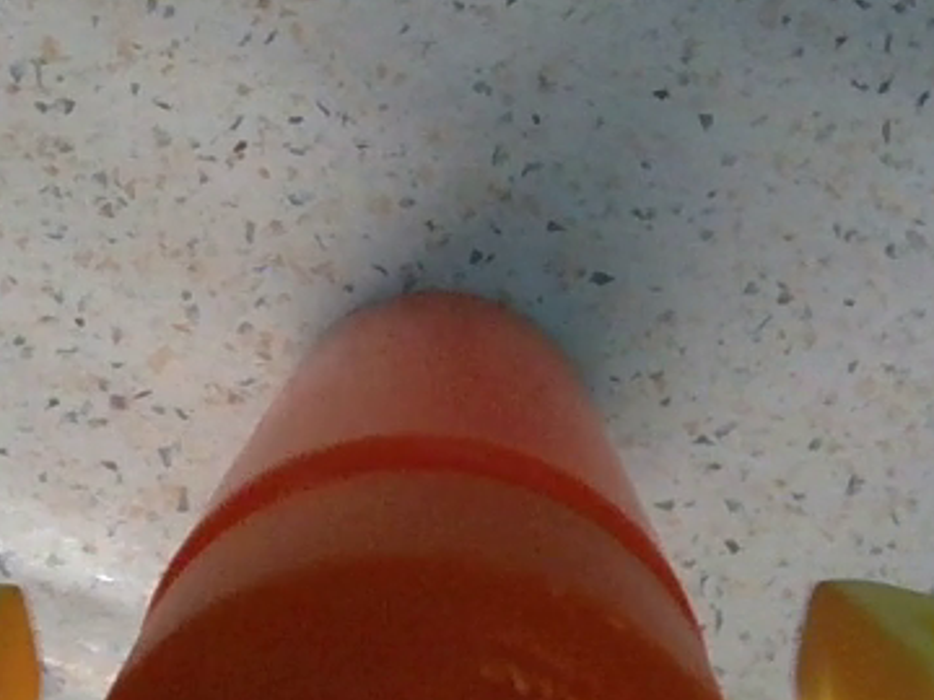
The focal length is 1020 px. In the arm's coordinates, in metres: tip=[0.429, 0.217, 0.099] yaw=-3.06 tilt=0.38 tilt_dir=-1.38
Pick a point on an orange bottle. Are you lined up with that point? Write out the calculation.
Orange bottle: pixel (416, 654)
Spot straight below the gripper: (415, 633)
Gap right in the image ~ 0.001 m
Gap up in the image ~ 0.010 m, after correcting for the viewing angle (in raw pixels, the point is below the landing spot)
Image right, in the arm's axes = (cos(yaw), sin(yaw)) = (cos(-3.06), sin(-3.06)) = (-0.997, -0.082)
Image up, in the arm's axes = (-sin(yaw), cos(yaw)) = (0.082, -0.997)
Move = gap right * image right + gap up * image up = 0.001 * (-0.997, -0.082) + 0.010 * (0.082, -0.997) = (0.000, -0.010) m
Goal = tip + move = (0.429, 0.217) + (0.000, -0.010) = (0.429, 0.207) m
Length of the move = sqrt(0.000**2 + (-0.010)**2) = 0.010 m
Lined up (within 0.02 m)? 0.010 < 0.02, so yes
